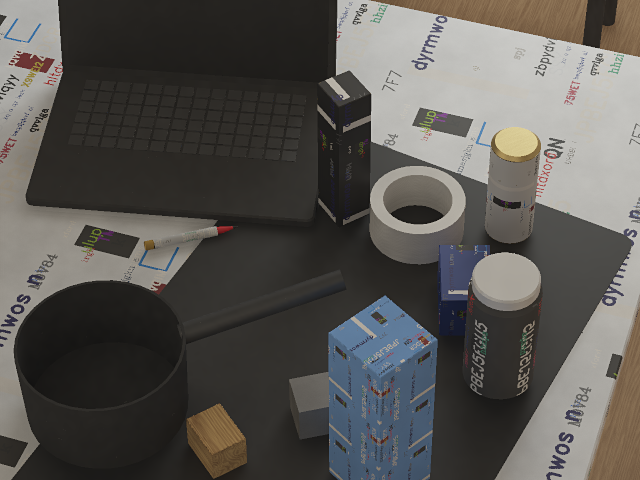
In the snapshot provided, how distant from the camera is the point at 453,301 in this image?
2047 mm

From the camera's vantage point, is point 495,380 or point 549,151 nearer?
point 495,380

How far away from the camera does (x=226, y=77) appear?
234.0cm

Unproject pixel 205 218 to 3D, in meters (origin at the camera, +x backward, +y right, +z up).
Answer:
(-2.203, -0.127, 0.024)

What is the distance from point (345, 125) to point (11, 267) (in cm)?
40.1

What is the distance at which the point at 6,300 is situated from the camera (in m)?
2.128

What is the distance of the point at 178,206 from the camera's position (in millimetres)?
2203

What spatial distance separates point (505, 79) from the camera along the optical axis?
2.365m

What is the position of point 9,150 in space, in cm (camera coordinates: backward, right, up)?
(-228.7, -35.9, 10.3)

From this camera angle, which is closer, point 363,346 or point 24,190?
point 363,346

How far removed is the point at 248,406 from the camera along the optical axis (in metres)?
2.024

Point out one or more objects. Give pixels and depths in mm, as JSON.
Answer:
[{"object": "laptop", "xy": [188, 109], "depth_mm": 2310}]

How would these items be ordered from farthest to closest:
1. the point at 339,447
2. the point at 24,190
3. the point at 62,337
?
the point at 24,190
the point at 62,337
the point at 339,447

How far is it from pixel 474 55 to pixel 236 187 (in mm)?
368

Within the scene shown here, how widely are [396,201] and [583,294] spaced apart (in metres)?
0.236

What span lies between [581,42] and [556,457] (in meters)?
1.699

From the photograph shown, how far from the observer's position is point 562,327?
2.094 m

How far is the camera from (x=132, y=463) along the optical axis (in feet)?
6.477
